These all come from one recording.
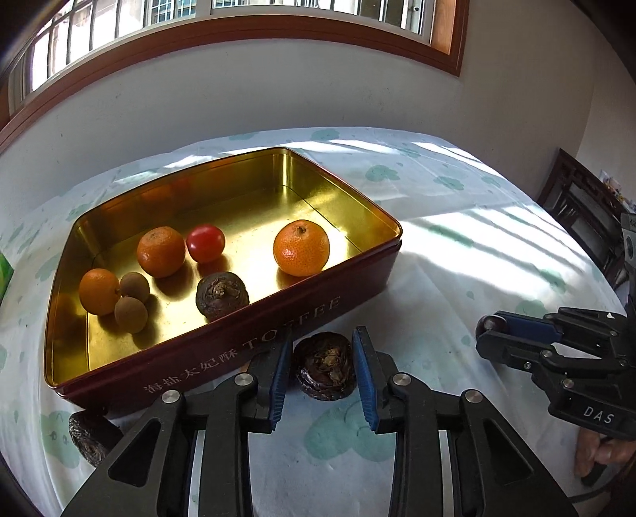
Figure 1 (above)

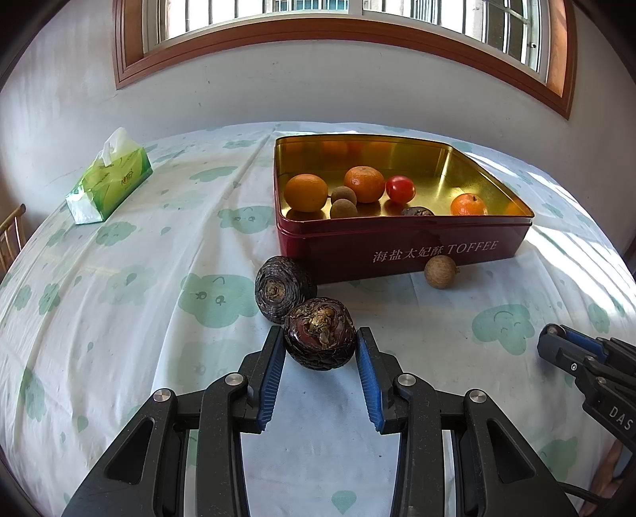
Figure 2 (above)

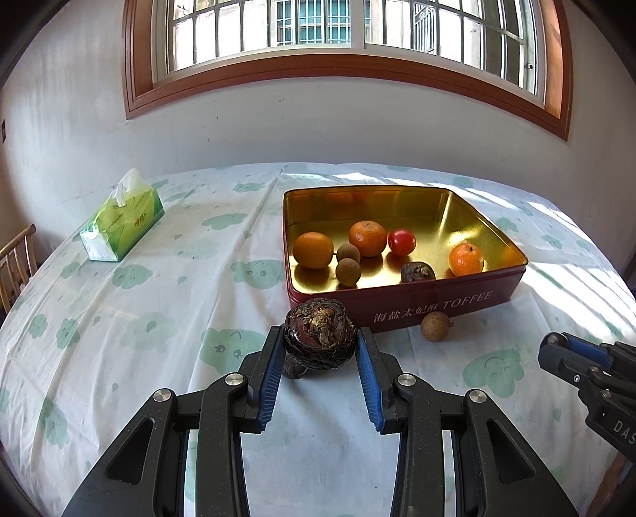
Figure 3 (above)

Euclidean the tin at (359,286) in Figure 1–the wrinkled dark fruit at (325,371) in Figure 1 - 5.6 centimetres
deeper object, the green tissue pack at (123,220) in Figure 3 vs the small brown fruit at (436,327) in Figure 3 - the green tissue pack
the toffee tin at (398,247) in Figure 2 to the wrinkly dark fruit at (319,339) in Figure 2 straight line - 8.3 centimetres
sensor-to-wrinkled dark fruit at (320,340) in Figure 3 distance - 10.7 centimetres
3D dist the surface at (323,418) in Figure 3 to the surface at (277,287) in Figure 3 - 12.8 centimetres
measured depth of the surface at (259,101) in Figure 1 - 46.3 centimetres
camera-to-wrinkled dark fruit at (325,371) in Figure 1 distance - 11.2 centimetres
